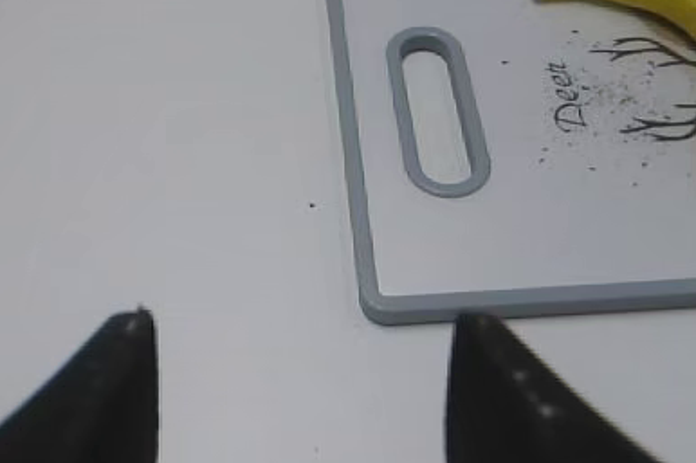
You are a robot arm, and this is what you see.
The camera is 33.9 cm above the table.
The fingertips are 22.6 cm off the table.
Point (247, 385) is 0.0 cm above the table.
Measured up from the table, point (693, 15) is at 2.6 cm.
